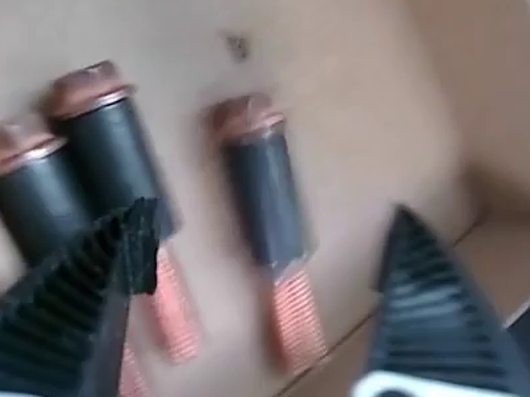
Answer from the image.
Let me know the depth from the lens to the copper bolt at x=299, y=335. 18.2cm
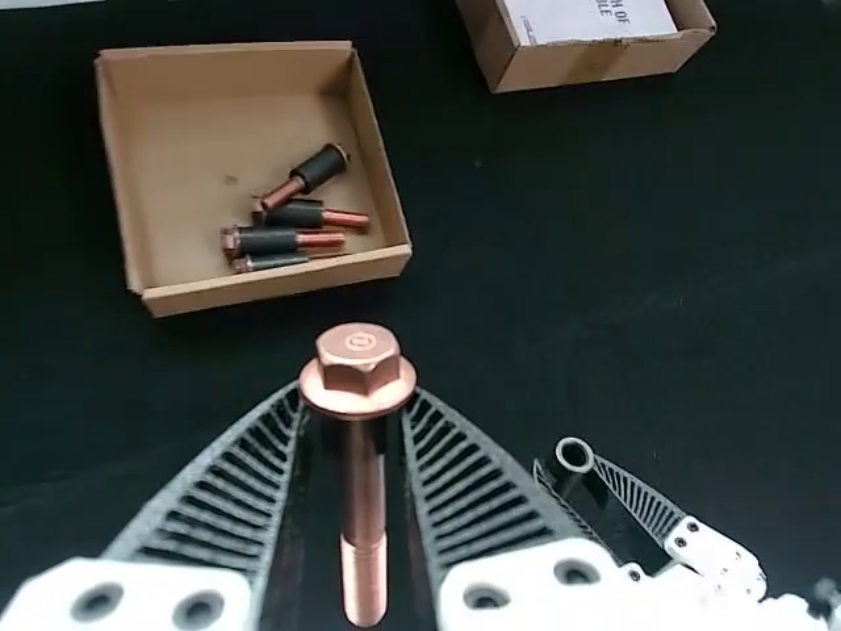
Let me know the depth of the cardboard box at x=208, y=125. 41.6cm
